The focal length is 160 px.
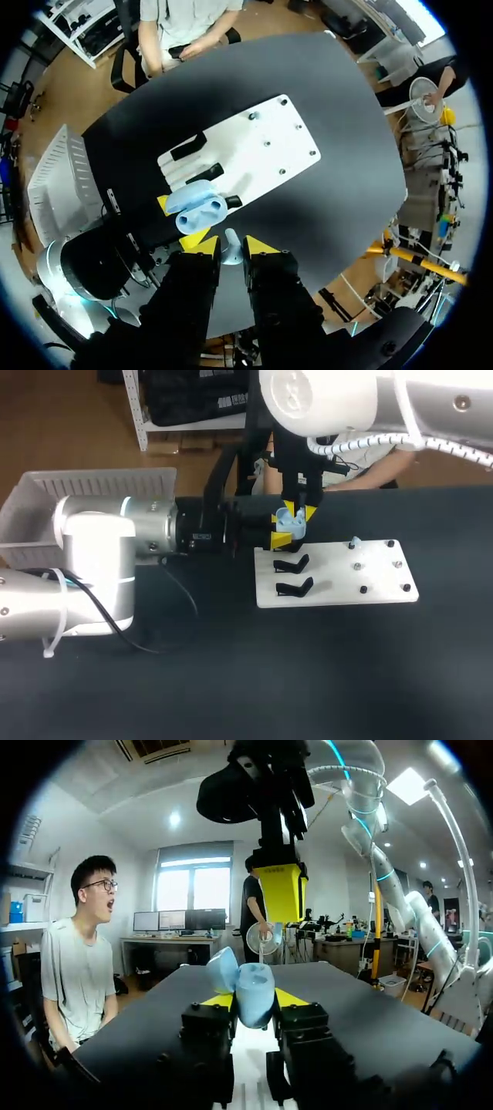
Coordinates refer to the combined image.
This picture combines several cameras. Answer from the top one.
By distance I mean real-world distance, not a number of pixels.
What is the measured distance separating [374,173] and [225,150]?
417mm

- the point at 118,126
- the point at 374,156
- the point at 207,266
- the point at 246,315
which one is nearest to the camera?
the point at 207,266

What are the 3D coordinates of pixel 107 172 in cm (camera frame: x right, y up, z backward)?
(-28.8, 1.7, -27.9)

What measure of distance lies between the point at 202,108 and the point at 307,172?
0.823ft

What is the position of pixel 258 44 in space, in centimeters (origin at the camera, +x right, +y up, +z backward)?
(5.3, 34.8, -30.9)

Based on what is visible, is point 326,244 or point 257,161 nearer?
point 257,161

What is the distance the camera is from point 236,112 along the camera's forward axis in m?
0.305

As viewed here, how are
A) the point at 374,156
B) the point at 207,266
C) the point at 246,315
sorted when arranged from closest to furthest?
the point at 207,266 → the point at 246,315 → the point at 374,156

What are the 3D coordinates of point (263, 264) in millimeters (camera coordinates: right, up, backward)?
(14, -47, -81)

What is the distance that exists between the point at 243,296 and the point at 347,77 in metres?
0.662

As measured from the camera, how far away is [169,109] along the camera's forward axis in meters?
0.293

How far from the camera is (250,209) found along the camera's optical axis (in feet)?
1.011

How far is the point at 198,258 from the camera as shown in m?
0.084

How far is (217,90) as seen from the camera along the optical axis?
0.302m

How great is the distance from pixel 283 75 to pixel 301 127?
0.461ft

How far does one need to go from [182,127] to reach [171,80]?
12.1 cm

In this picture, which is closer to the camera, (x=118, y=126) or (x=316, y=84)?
(x=118, y=126)

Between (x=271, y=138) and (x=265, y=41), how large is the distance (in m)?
0.287

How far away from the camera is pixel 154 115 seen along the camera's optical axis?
0.290 meters

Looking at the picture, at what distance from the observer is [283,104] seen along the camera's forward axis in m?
0.302

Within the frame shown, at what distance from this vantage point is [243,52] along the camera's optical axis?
1.003 ft

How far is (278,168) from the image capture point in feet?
1.004

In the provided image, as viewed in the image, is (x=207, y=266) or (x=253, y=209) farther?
(x=253, y=209)
